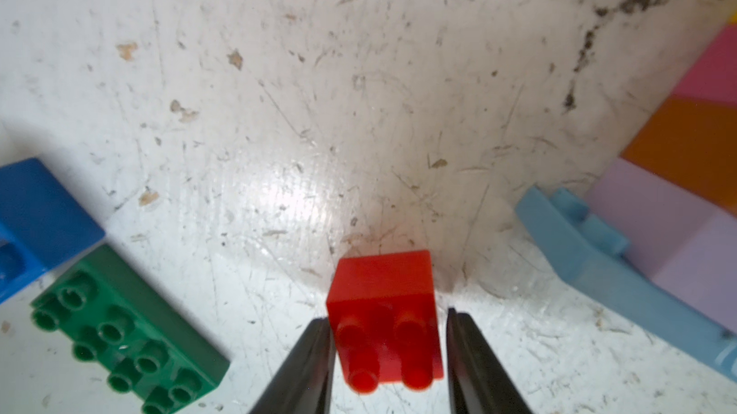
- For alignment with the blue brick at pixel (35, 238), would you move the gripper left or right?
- left
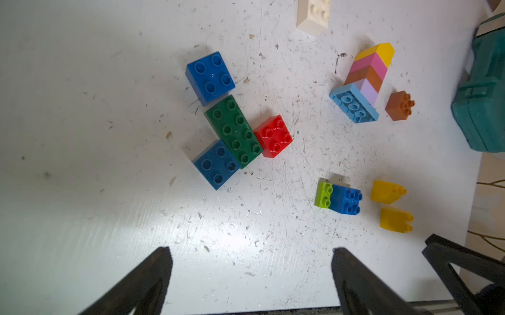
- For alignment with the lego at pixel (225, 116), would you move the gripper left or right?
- left
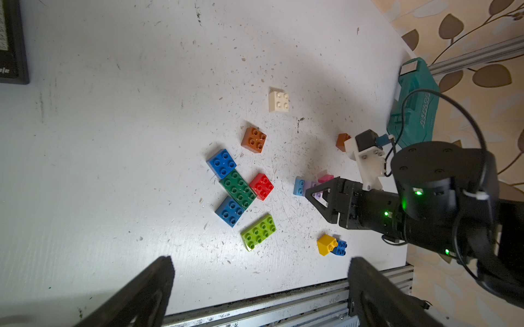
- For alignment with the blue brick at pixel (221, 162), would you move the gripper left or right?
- left
